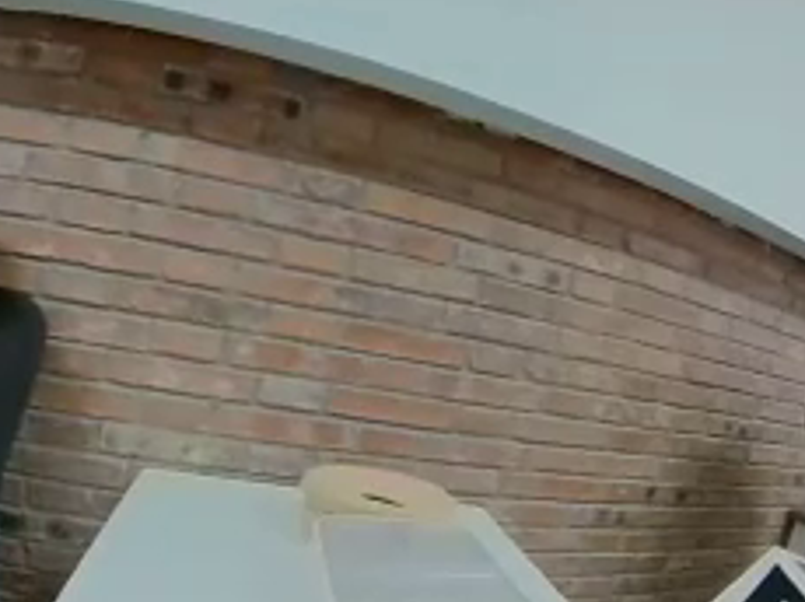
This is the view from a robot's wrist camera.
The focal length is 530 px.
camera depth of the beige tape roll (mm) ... 690
